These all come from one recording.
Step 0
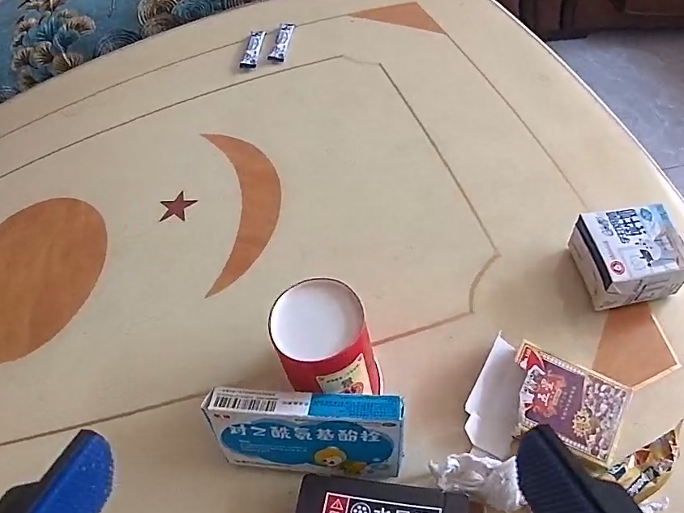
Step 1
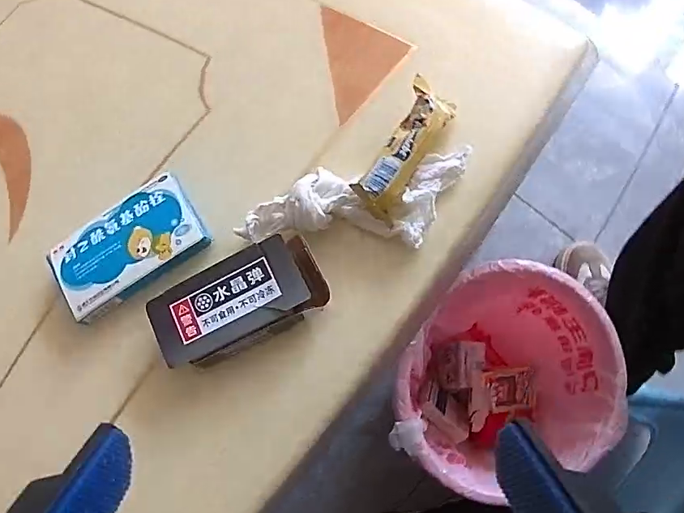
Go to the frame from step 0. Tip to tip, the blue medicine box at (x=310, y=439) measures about 11.3 cm.
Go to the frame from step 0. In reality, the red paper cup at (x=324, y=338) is 5.0 cm wide.
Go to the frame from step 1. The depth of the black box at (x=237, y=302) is 30.2 cm.
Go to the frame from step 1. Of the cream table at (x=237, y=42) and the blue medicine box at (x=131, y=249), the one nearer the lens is the blue medicine box.
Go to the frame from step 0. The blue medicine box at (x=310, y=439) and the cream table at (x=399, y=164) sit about 26.7 cm from each other.
